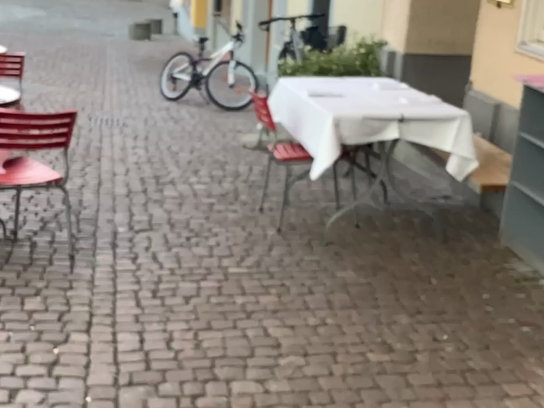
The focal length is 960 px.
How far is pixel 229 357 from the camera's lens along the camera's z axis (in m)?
3.50

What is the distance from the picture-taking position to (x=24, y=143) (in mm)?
4434

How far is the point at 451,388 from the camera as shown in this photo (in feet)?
10.8

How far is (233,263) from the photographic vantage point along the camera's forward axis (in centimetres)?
468

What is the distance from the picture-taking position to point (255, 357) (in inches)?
138

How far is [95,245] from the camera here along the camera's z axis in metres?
4.87
